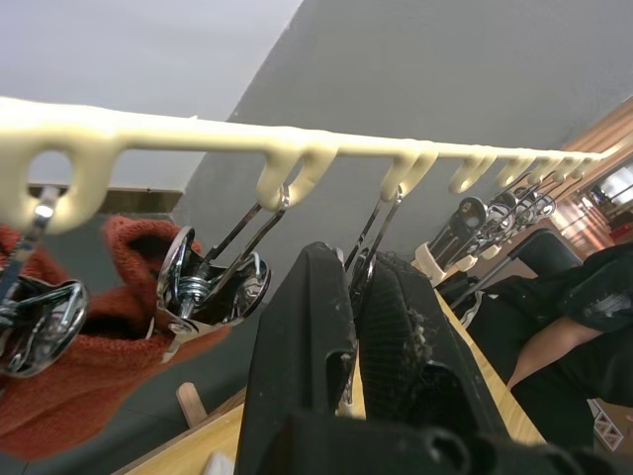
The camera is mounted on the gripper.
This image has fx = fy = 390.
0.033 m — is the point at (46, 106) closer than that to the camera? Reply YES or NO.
NO
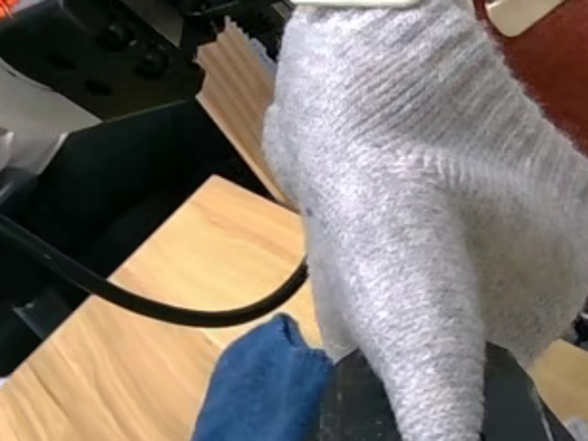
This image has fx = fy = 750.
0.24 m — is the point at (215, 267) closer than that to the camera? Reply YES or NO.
NO
